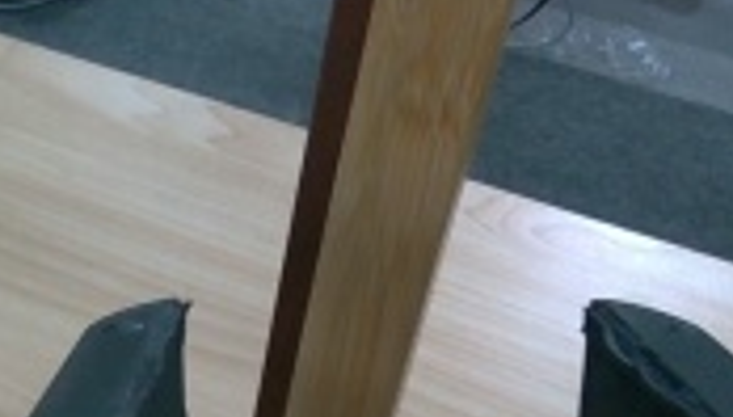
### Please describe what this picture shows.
A tan wooden bar with a dark brown side stands between two dark gripper fingers, in front of a pale wood-grained surface and a grey floor area.

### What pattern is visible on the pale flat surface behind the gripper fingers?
Wood grain

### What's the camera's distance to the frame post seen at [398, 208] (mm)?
139 mm from the camera.

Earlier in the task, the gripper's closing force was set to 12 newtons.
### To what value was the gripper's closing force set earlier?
The closing force was set to 12 newtons.

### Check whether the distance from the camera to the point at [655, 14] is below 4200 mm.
Yes.

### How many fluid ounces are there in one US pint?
16 US fluid ounces

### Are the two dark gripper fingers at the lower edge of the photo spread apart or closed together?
Spread apart

